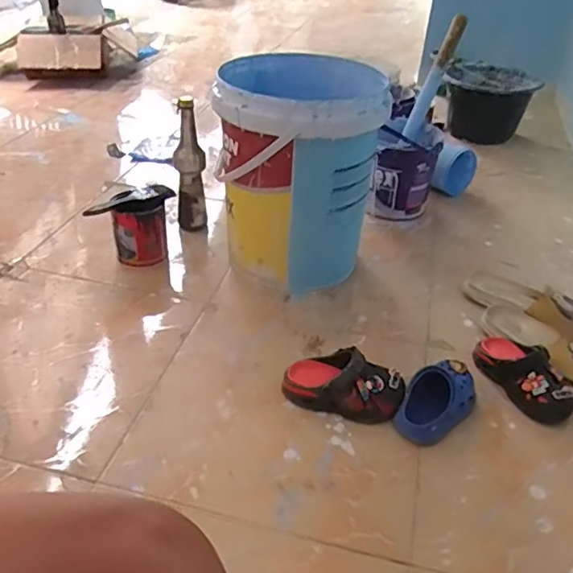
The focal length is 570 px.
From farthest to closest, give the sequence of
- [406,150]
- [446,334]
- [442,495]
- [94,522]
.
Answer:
[406,150] → [446,334] → [442,495] → [94,522]

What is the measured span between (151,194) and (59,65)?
1.17 metres

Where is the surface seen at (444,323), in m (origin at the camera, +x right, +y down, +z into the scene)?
(0.285, 0.067, 1.029)

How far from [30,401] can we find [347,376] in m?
0.48

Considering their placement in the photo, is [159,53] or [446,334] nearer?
[446,334]

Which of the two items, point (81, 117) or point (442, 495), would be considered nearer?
point (442, 495)

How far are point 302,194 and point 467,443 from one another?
47.1 cm

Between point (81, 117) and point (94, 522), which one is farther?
point (81, 117)

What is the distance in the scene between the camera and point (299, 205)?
98.1cm

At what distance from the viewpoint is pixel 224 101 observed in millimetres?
937

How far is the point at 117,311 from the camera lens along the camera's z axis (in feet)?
3.39

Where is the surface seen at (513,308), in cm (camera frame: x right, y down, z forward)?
(41.1, 4.0, 103.1)

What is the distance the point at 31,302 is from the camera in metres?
1.04

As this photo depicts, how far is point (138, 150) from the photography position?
5.281 feet

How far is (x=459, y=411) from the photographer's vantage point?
819mm

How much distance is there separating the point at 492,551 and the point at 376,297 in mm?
515

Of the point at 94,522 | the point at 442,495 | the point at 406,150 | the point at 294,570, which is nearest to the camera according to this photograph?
the point at 94,522

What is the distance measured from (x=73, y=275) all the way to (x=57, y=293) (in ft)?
0.22

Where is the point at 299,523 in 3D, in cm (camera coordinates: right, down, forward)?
(1.6, 29.3, 70.6)

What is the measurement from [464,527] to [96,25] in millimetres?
2184

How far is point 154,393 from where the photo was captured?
0.87 meters

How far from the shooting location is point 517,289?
3.609 ft

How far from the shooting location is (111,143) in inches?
63.44
